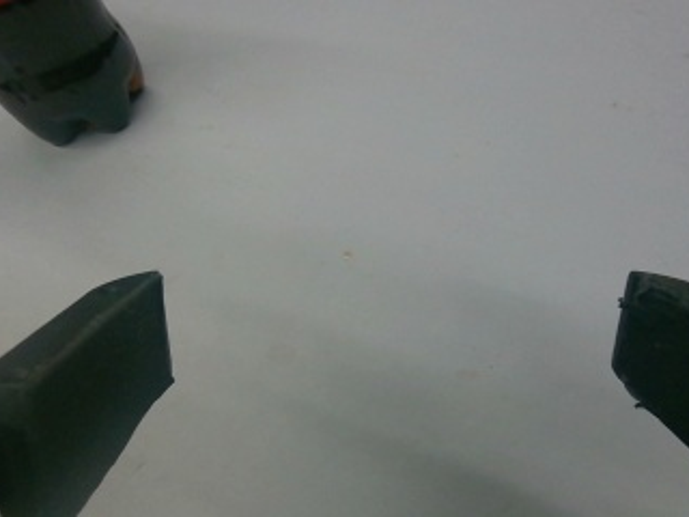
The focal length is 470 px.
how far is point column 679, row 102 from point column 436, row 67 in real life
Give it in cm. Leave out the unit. 11.0
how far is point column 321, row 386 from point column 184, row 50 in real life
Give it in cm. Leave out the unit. 21.6
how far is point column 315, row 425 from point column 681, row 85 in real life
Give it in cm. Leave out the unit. 22.0
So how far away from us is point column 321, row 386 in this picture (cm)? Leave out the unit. 14.5
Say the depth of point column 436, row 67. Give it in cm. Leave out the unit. 23.5
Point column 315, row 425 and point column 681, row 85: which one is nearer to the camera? point column 315, row 425
